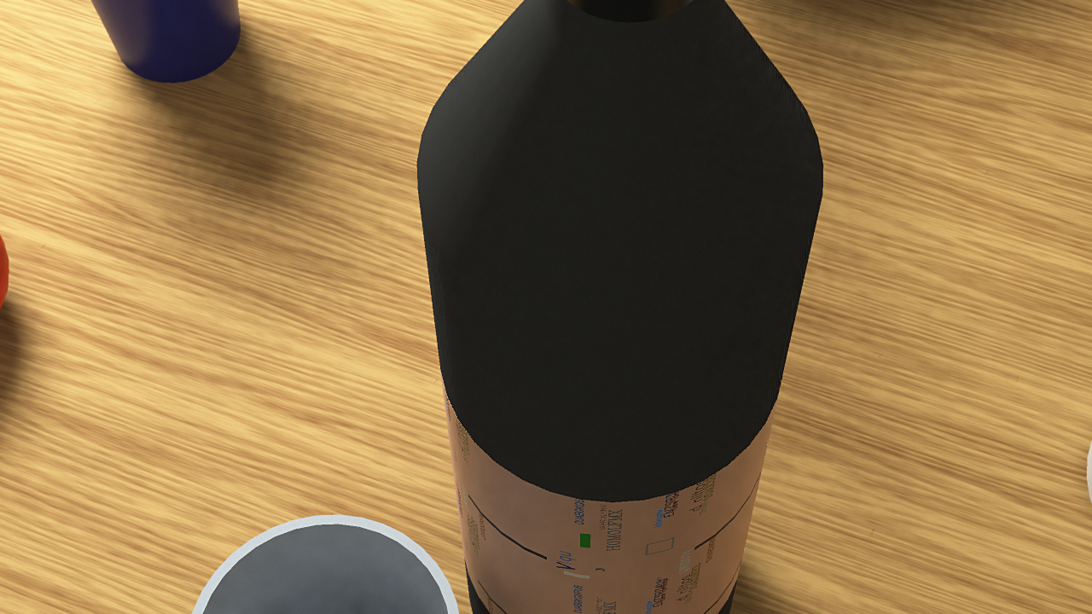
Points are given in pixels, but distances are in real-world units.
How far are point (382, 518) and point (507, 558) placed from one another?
0.12 m

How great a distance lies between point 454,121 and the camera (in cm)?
35.0

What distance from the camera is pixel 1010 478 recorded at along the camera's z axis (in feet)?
1.91

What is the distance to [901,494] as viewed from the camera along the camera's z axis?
1.899 ft

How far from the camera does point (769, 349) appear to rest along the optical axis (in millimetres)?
377

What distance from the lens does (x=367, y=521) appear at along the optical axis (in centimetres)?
48.9

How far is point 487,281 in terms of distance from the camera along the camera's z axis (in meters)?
0.35

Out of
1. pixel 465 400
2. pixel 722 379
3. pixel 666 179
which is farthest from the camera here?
pixel 465 400

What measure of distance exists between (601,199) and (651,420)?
0.07 metres

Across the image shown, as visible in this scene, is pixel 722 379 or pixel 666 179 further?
pixel 722 379

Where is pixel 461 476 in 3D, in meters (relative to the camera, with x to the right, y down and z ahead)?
(-0.023, 0.045, 0.452)

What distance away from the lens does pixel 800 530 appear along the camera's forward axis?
0.57 m

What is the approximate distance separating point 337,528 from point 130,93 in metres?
0.26

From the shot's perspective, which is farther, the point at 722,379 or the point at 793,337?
the point at 793,337

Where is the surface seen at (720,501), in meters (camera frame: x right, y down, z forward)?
(0.044, 0.049, 0.430)

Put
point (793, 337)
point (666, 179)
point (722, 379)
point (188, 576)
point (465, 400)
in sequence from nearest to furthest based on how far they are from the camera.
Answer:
point (666, 179) → point (722, 379) → point (465, 400) → point (188, 576) → point (793, 337)

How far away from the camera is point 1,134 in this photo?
2.181 ft

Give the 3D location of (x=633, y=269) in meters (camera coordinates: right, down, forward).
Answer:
(0.017, -0.008, 0.334)

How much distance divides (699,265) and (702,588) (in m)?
0.17

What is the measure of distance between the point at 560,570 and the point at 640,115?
0.556ft

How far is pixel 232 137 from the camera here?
66.3 cm

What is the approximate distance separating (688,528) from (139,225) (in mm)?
296

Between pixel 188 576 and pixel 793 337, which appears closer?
pixel 188 576
